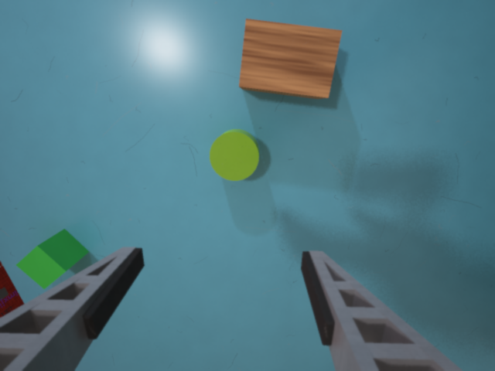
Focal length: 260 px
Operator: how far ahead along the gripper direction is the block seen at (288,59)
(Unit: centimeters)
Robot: 11.7 centimeters
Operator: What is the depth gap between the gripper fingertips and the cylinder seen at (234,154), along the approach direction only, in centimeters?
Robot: 12.7 centimeters
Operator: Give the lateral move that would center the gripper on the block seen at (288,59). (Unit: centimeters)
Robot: Right 3.5 centimeters
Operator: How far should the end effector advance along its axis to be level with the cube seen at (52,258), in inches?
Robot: 4.8 inches
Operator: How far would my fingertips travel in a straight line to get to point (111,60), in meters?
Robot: 0.210 meters
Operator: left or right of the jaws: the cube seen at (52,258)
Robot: Left
